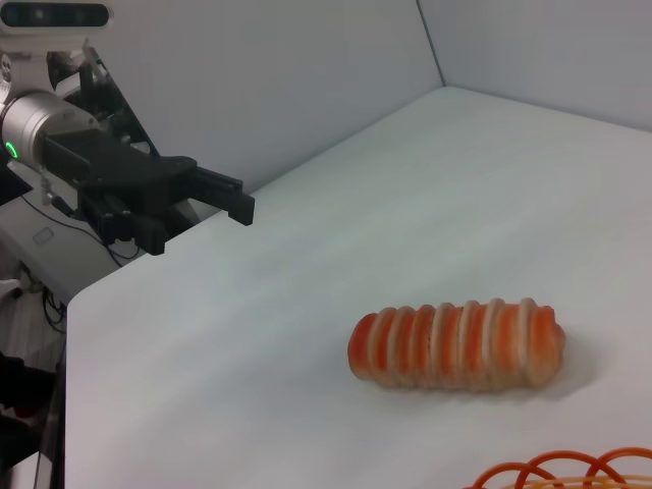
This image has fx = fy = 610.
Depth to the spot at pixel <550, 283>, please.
Measured from the camera, the spot at pixel <550, 283> is 45.8cm away.

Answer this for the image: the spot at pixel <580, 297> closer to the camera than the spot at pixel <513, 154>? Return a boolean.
true

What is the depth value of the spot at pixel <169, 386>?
Relative to the camera, the spot at pixel <169, 386> sits at a depth of 55.9cm.

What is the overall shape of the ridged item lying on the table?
Roughly a cylinder with rounded ends

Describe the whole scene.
A white table stands in front of plain pale walls, with a ridged orange and cream item lying on it. A robot arm with a dark two-fingered gripper reaches in from the upper left, with some cables below it. Looping orange strands, perhaps the rim of a wire basket, show at the bottom right.

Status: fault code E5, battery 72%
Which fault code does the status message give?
The fault code is E5.

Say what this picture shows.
A ridged orange and cream item lies on a white table, with part of a robot arm and its gripper at the upper left.

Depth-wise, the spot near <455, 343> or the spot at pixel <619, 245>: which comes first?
Out of the spot near <455, 343> and the spot at pixel <619, 245>, closest to the camera is the spot near <455, 343>.

